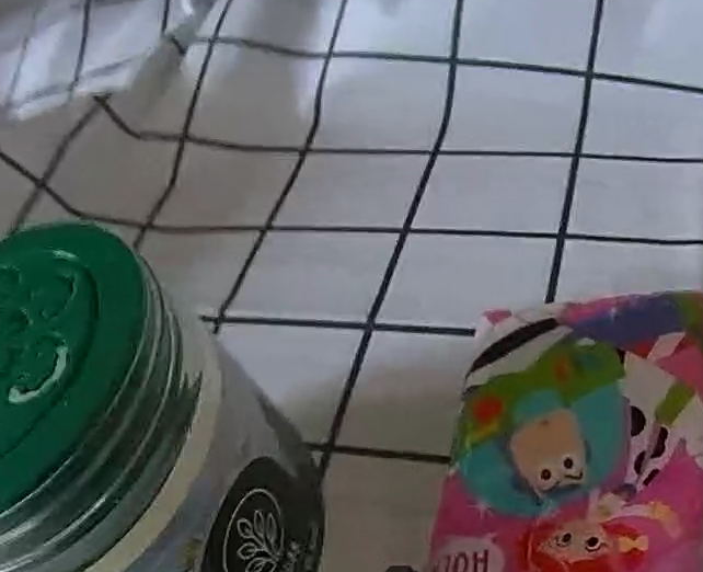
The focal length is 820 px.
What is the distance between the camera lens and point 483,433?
0.151 meters

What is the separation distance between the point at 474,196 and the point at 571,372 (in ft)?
0.340

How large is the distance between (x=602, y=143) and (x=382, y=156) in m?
0.073

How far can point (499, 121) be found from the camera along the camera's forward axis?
10.69 inches

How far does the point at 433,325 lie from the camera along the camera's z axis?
215mm

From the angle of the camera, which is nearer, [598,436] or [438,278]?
[598,436]

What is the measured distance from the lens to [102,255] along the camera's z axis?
13.8 cm

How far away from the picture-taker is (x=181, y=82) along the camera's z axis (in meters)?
0.300

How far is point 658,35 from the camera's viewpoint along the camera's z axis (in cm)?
25.8

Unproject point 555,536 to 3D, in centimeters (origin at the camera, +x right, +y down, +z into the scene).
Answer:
(3.3, 4.2, 12.9)

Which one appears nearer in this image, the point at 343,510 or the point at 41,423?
the point at 41,423

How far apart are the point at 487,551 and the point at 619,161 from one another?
0.508ft

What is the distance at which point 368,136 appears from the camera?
0.283 m

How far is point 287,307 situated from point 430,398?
0.056m

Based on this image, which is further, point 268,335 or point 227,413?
point 268,335

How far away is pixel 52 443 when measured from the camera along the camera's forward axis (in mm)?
115

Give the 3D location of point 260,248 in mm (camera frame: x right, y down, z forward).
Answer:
(-29, -12, 256)

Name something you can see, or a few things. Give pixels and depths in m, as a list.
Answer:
- tissue pack (578,536): 0.127 m
- green-lidded jar (47,424): 0.118 m
- checked counter (562,128): 0.262 m
